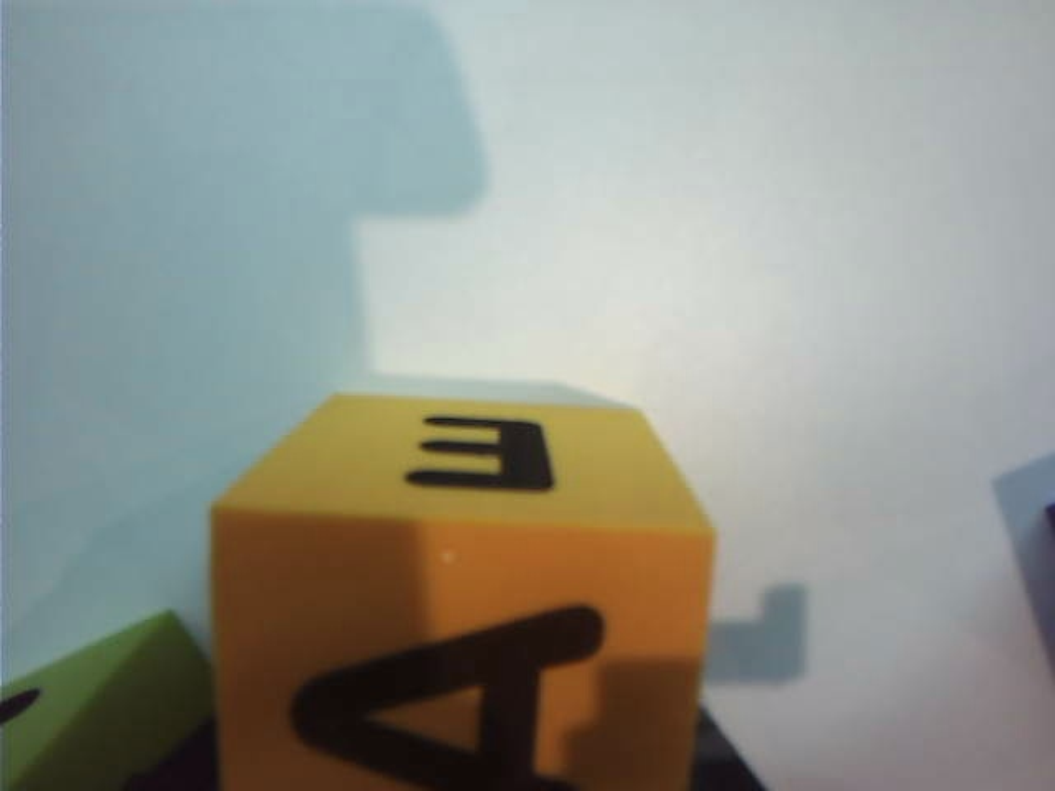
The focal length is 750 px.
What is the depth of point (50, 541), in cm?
12.0
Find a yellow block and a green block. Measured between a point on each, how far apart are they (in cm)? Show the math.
Yellow block: pixel (464, 585), depth ≈ 6.5 cm
Green block: pixel (119, 701), depth ≈ 10.1 cm
Difference across the image ≈ 5.6 cm
Depth difference = 10.1 - 6.5 = 3.6 cm
Distance = √(difference across the image² + depth difference²) = √(5.6² + 3.6²) = 6.7 cm
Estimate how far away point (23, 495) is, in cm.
11.8
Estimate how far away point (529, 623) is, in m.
0.066
